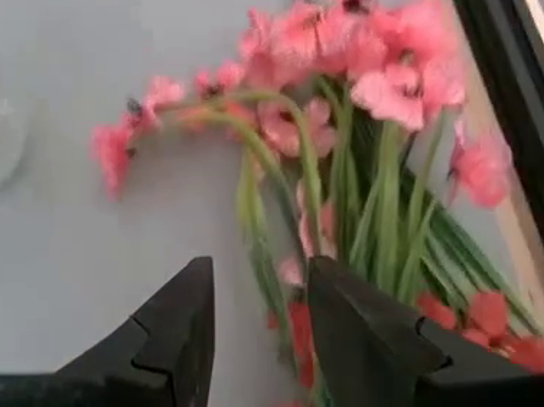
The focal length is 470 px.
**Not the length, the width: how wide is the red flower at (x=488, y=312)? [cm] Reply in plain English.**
The span of the red flower at (x=488, y=312) from edge to edge is 1.4 centimetres.

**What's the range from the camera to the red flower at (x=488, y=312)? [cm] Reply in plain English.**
The red flower at (x=488, y=312) sits 17.0 centimetres from the camera.

